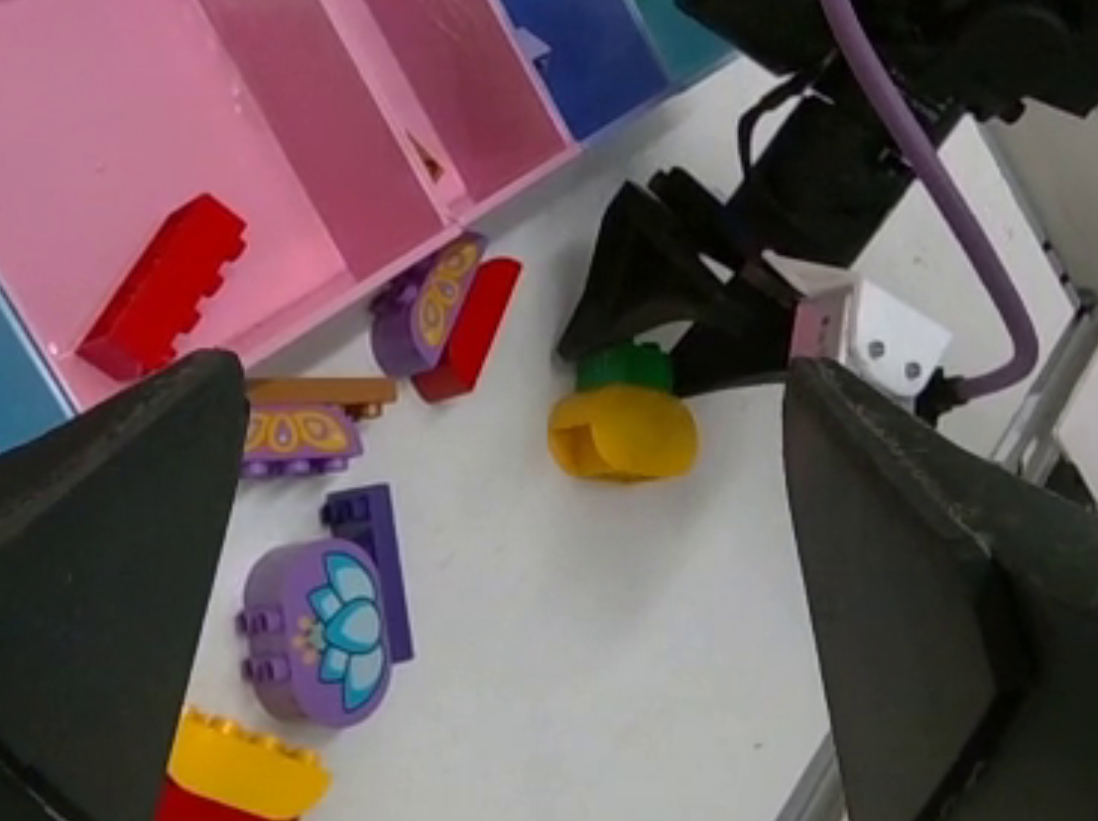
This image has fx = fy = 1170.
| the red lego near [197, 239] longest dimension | 7 cm. |
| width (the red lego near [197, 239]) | 3 cm. |
